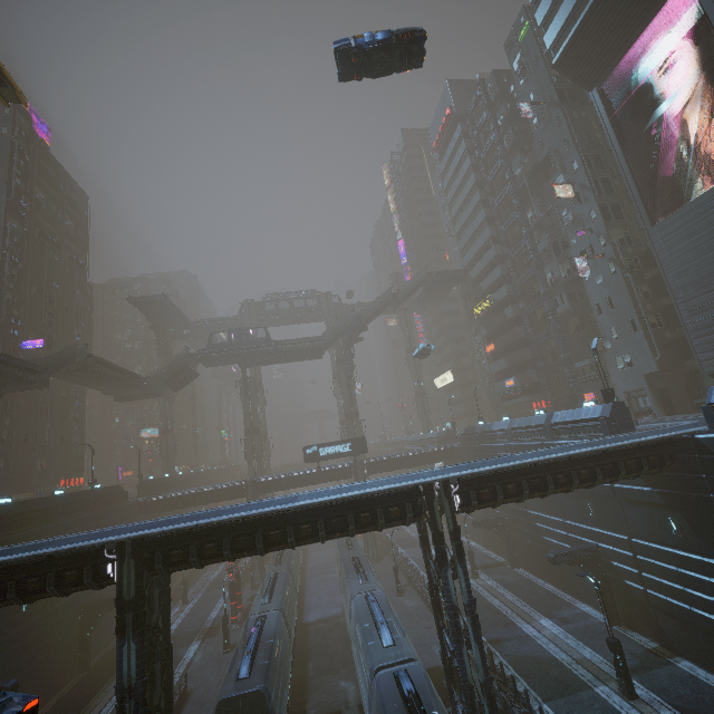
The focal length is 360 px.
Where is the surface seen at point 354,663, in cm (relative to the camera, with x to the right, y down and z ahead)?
(-20, 2232, 2602)

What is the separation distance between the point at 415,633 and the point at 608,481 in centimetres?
1850

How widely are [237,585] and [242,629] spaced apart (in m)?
4.27

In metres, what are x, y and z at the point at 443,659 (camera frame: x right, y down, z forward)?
(4.24, 14.86, 17.52)

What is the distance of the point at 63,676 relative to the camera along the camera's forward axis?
27.4 m

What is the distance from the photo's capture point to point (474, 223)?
176 ft

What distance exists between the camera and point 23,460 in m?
39.4

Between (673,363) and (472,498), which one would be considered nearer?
(472,498)

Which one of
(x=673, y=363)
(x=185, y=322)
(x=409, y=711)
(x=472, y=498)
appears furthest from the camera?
(x=185, y=322)

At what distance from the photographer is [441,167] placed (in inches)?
2450

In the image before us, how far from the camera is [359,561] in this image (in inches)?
1114

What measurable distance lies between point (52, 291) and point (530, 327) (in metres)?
62.5

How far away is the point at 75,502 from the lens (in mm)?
31828

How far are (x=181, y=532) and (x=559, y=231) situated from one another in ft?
150

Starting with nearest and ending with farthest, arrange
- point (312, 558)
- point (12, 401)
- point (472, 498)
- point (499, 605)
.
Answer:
point (472, 498) < point (499, 605) < point (12, 401) < point (312, 558)

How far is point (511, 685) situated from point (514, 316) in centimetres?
3843

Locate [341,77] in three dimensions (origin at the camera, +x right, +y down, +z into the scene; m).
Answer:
(-0.76, -14.19, 18.12)

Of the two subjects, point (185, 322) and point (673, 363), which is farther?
point (185, 322)

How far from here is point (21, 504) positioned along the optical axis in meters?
26.4

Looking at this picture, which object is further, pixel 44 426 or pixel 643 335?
pixel 44 426

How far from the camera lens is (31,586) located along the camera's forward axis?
13.9 m

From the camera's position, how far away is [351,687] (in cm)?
2342

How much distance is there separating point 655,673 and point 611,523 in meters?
7.43
